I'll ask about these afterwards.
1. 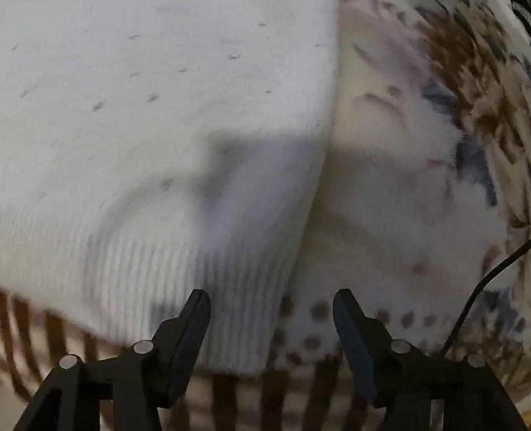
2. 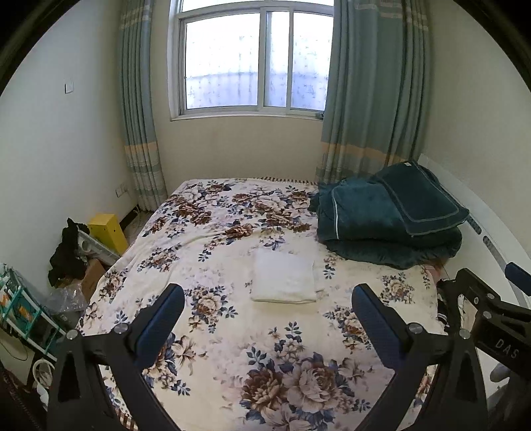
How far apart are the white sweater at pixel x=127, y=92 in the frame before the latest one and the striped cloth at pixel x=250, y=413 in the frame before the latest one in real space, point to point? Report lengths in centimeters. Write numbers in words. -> nineteen centimetres
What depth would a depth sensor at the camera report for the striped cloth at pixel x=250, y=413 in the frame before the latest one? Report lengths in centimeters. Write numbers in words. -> twelve centimetres
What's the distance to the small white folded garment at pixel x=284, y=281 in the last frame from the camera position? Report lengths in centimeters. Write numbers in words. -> eighty-two centimetres
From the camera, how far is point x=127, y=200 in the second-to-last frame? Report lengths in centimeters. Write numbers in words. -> twelve centimetres
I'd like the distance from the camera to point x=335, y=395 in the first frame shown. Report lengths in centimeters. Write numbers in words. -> thirteen centimetres
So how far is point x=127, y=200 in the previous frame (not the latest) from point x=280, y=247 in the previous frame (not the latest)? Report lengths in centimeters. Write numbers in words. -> eight centimetres
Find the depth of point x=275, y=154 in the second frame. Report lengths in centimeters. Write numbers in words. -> one hundred sixty-one centimetres
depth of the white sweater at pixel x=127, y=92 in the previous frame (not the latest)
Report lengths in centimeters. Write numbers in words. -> twelve centimetres
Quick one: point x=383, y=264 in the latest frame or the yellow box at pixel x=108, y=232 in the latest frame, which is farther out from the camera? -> the yellow box at pixel x=108, y=232 in the latest frame
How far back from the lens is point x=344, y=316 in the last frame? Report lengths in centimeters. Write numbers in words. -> sixty-nine centimetres
